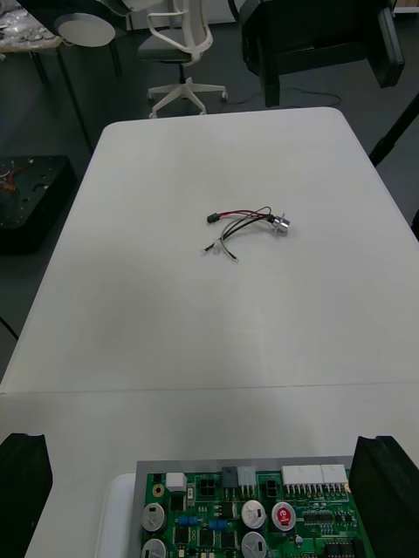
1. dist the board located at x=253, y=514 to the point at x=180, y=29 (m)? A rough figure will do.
2.97 metres
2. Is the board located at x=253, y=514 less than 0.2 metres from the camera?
no
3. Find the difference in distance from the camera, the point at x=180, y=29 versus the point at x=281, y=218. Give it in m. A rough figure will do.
1.74 metres
